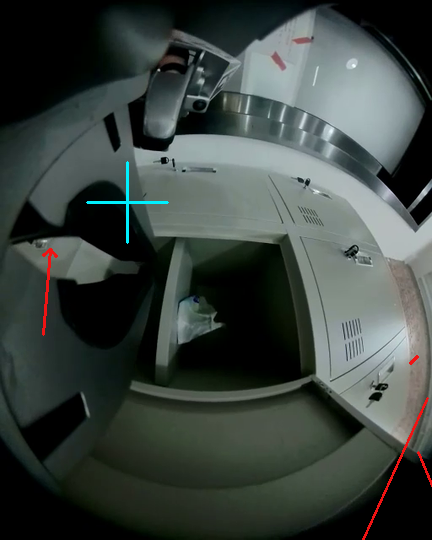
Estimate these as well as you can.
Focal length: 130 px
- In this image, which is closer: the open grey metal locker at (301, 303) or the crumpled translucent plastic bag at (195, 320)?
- the open grey metal locker
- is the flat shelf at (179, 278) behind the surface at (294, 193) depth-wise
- no
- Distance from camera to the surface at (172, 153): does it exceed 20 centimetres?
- yes
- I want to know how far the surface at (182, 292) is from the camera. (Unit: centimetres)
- 29.0 centimetres
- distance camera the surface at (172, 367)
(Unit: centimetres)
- 18.5 centimetres
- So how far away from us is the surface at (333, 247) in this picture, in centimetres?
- 23.4 centimetres
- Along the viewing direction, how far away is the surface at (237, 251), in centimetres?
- 33.0 centimetres
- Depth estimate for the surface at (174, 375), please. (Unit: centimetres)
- 18.6 centimetres
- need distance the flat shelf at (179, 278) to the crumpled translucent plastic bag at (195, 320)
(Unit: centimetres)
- 9.4 centimetres
